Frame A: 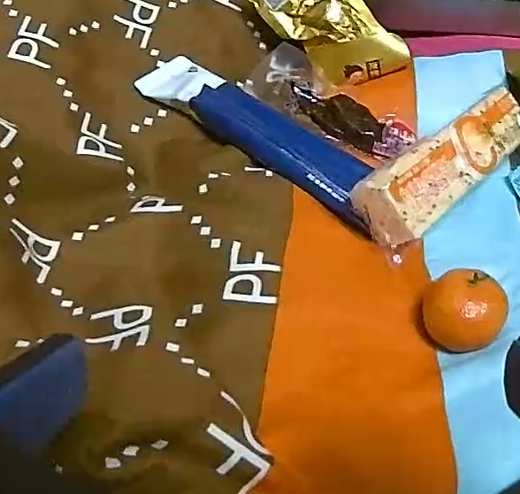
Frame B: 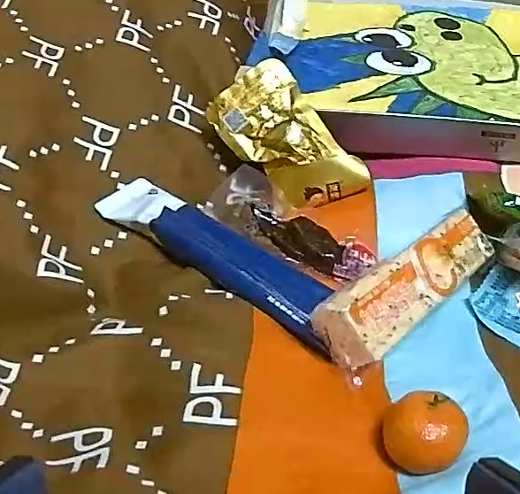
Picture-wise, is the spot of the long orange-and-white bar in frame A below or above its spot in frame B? above
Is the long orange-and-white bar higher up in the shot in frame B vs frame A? no
